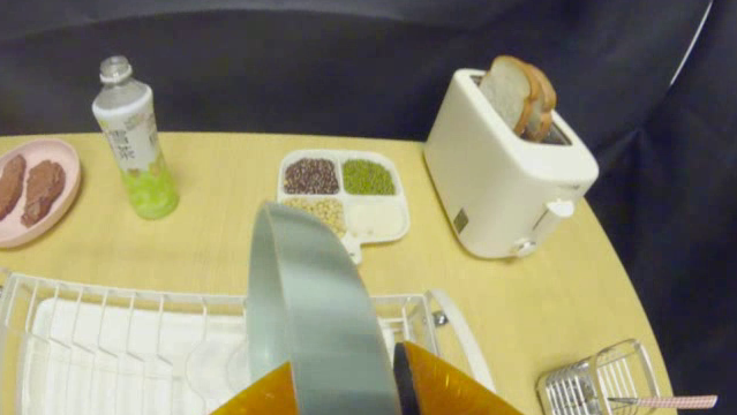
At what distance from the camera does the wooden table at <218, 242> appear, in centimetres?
about 40.6 centimetres
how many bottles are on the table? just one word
one
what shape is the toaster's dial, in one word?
round
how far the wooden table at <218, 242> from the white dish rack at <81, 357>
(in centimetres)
about 22.9 centimetres
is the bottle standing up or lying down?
standing upright
